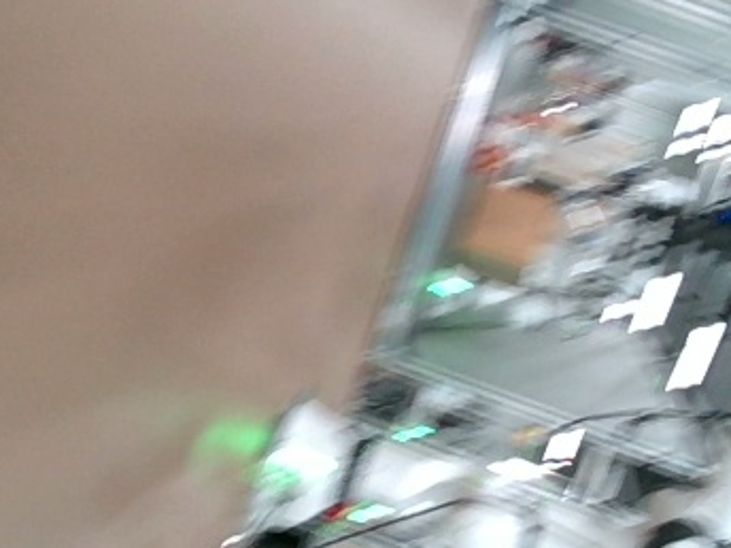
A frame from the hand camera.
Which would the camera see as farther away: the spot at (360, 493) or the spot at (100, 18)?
spot at (360, 493)
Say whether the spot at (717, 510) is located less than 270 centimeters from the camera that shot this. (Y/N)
Y
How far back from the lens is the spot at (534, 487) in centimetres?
132.7
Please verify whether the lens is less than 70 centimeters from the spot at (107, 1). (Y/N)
Y
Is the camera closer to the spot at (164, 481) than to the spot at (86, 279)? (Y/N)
N
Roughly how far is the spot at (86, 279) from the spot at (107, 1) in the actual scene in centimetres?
18.4
